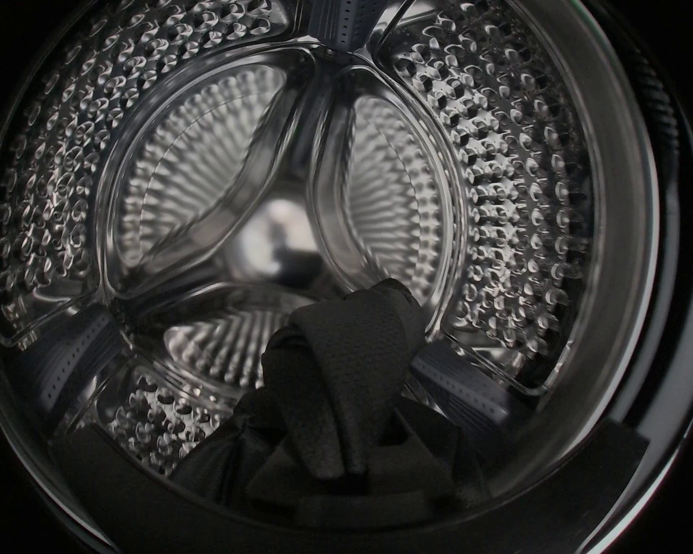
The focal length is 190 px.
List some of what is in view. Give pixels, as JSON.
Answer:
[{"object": "bunched black garment", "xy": [347, 361]}, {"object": "steel drum", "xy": [505, 180]}]

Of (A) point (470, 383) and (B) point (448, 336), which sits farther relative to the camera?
(B) point (448, 336)

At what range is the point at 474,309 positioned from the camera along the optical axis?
0.744 feet

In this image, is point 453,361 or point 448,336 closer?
point 453,361

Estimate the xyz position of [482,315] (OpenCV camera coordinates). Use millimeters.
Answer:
(182, 51, 214)

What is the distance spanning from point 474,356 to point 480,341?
0.021m

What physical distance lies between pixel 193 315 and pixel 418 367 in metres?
0.282

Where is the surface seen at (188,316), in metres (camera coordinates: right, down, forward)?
(-0.175, 0.044, 0.168)

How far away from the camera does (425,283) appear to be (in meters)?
0.262

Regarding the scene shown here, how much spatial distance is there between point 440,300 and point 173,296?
351 millimetres

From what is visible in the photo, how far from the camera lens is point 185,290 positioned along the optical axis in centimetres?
16.0

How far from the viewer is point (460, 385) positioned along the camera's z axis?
16.5cm

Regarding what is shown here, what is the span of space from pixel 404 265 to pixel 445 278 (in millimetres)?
75

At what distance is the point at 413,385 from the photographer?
0.237 m

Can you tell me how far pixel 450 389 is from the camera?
6.74 inches

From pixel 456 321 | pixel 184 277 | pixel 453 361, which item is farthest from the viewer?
pixel 456 321

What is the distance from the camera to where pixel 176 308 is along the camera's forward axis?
16.3 cm

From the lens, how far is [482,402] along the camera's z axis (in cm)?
13.6
